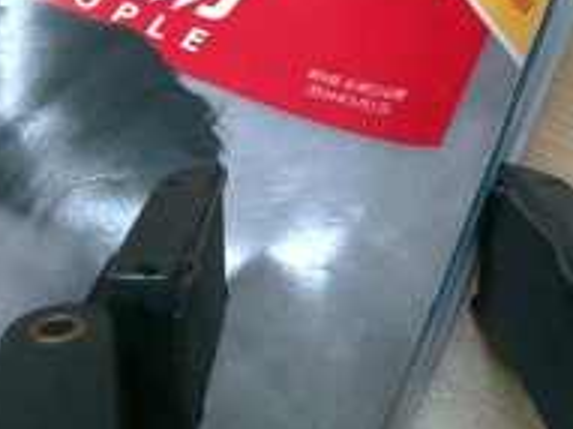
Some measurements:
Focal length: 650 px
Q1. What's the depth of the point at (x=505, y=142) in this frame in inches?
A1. around 4.0 inches

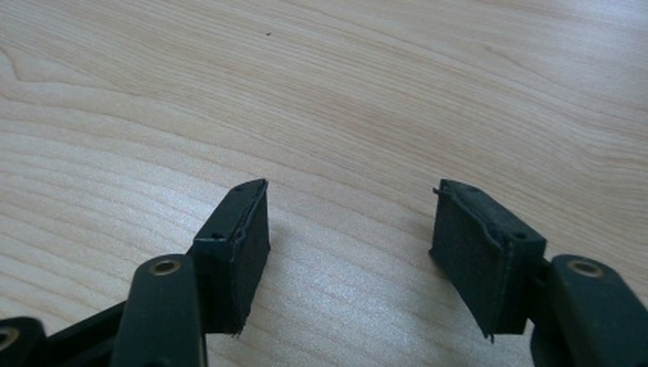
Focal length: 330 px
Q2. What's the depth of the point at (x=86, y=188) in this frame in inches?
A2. around 4.8 inches

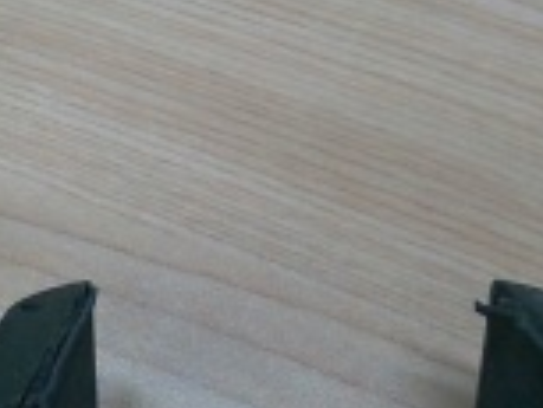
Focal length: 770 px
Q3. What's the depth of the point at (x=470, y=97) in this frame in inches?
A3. around 5.8 inches

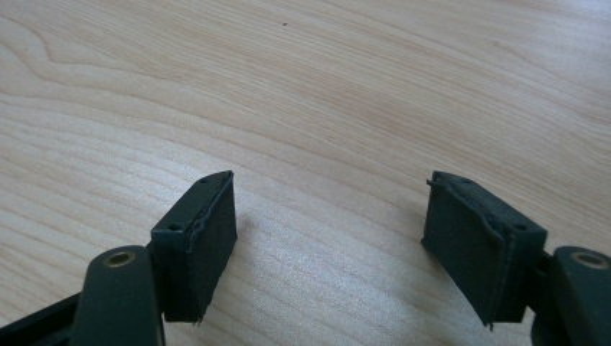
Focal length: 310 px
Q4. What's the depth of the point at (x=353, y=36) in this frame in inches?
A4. around 6.2 inches

